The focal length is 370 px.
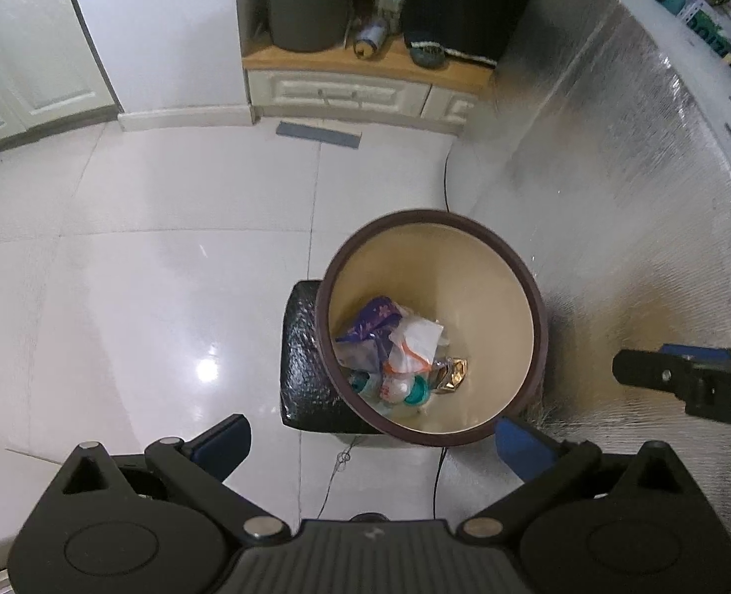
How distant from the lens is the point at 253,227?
91.3 cm

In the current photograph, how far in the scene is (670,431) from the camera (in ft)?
0.79

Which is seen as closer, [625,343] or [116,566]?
[116,566]

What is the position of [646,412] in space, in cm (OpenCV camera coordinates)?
(28.0, 10.8, 28.0)

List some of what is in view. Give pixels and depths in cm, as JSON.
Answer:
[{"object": "glossy floor tiles", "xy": [206, 369], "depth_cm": 79.0}]

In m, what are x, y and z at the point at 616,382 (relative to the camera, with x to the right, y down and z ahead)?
(0.276, 0.087, 0.335)

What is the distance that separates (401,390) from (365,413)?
21.7 centimetres

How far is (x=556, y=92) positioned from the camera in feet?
1.54

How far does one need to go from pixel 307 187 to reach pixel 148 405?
682 millimetres

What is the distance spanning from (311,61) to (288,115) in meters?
0.23

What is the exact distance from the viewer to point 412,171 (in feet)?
3.37

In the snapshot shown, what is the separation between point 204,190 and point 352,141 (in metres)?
0.44

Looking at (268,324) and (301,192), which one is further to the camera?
(301,192)

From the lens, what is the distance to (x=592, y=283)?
0.40 metres

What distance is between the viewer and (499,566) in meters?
0.04

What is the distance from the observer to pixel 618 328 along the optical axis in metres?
0.35

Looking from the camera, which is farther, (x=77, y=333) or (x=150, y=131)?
(x=150, y=131)

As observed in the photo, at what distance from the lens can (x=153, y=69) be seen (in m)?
0.76
